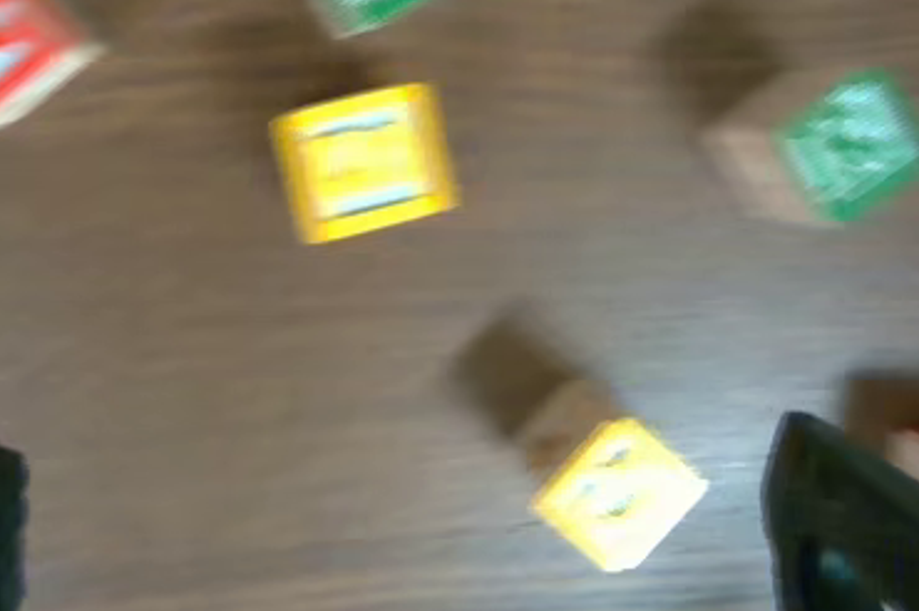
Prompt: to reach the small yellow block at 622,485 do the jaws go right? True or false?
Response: True

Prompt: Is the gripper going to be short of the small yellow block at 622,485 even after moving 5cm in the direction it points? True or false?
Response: True

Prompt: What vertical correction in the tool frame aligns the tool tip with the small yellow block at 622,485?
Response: 8.1cm down

